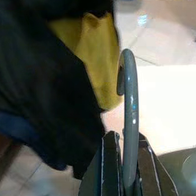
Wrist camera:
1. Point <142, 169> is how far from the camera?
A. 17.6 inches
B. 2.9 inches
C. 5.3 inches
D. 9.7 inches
B
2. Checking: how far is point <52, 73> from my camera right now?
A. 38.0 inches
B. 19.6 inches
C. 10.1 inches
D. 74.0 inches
C
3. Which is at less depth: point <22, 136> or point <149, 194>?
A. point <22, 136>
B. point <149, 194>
B
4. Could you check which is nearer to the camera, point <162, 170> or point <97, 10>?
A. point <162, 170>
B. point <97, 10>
A
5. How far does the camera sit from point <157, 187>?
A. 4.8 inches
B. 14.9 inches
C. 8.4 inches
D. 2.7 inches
D
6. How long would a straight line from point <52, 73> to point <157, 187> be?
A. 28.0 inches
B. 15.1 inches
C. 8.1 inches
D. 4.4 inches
C
